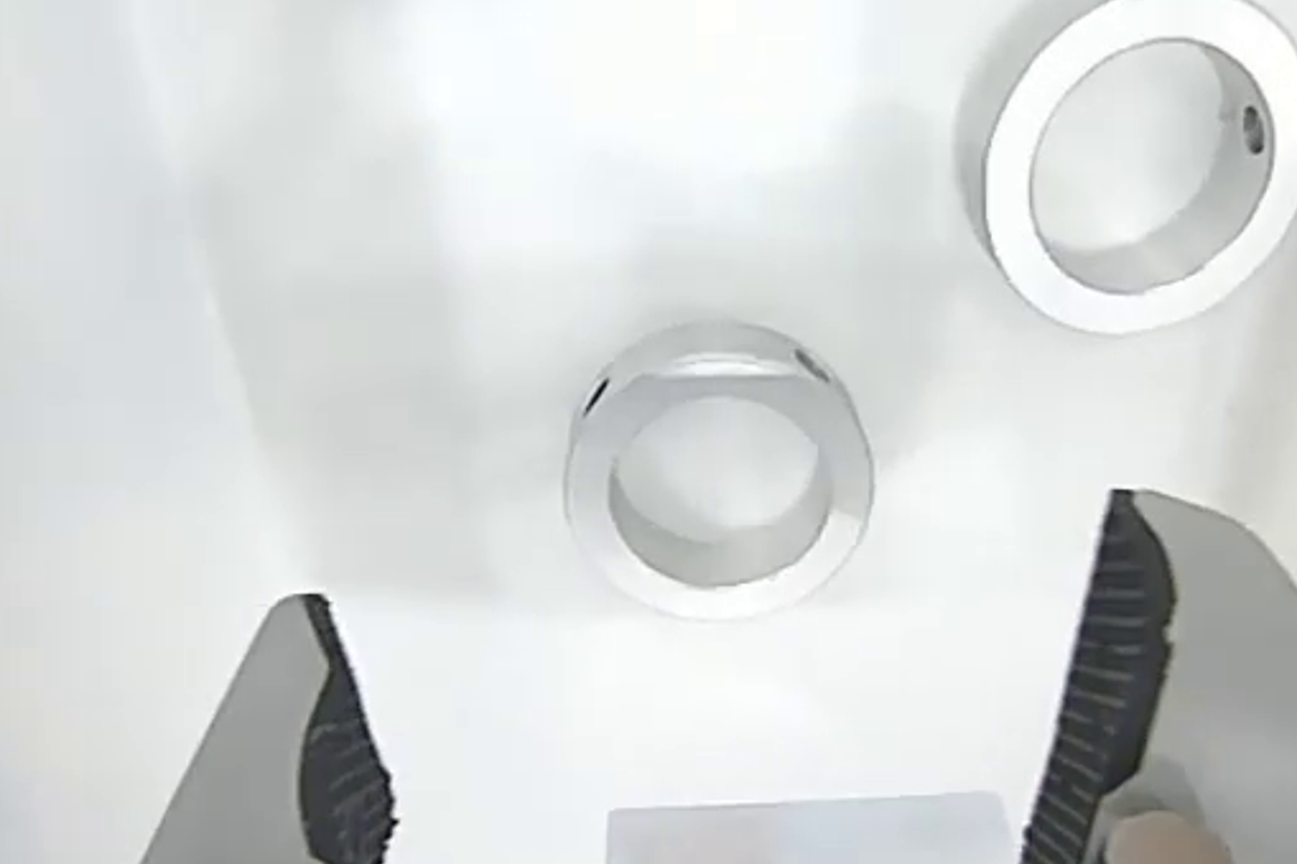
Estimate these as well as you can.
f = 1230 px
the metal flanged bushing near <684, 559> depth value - 21.5 centimetres
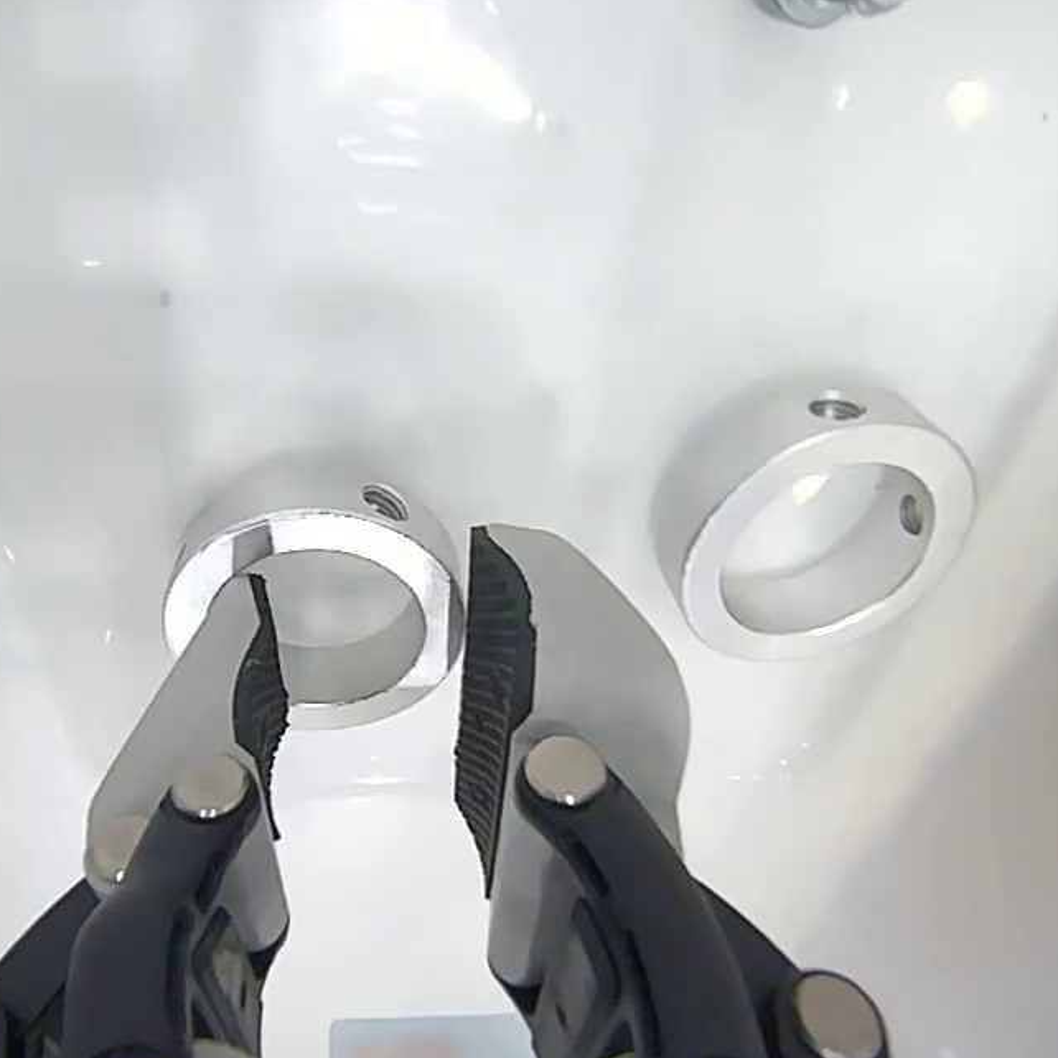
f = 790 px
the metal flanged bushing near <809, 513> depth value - 14.3 centimetres
